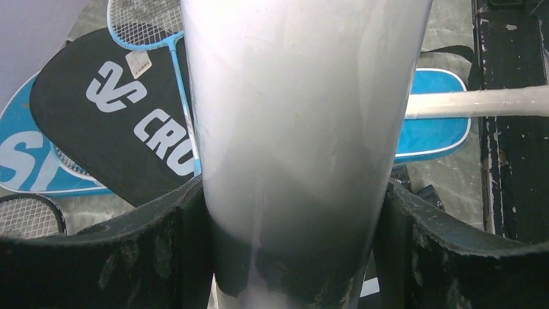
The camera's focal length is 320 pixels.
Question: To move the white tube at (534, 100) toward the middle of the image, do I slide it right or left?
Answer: left

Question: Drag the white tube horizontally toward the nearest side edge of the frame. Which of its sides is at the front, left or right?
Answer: right

